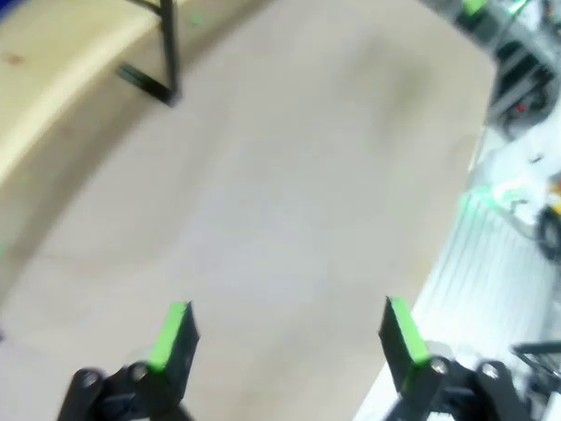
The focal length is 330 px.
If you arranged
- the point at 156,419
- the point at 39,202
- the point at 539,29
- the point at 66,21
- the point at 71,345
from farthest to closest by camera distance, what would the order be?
the point at 539,29, the point at 39,202, the point at 71,345, the point at 66,21, the point at 156,419

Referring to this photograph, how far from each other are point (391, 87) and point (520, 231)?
1.635 ft

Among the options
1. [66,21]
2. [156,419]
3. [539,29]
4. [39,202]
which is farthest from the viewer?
[539,29]

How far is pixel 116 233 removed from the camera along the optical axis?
0.372 m

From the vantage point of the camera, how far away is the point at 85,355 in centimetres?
32.2

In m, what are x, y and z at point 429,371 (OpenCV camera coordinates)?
(0.046, 0.049, 0.087)

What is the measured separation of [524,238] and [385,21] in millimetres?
613

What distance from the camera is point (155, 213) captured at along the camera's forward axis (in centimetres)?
38.9

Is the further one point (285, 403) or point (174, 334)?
point (285, 403)

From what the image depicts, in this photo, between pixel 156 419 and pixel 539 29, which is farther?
pixel 539 29

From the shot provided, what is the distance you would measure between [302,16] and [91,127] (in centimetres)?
40.7

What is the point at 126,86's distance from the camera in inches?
16.87

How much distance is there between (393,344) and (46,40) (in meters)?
0.391

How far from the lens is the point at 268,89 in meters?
0.473

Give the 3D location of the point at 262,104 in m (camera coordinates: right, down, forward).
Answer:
(-0.026, -0.152, 0.463)

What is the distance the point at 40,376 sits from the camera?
0.297 meters

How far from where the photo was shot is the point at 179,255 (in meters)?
0.382

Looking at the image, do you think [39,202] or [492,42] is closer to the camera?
[39,202]

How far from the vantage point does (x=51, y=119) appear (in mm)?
234

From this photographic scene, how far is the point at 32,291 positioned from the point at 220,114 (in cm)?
34.4

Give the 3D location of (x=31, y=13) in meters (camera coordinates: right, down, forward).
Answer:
(-0.289, -0.232, 0.259)

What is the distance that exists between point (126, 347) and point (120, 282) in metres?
0.077

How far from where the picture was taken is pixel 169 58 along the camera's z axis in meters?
0.340
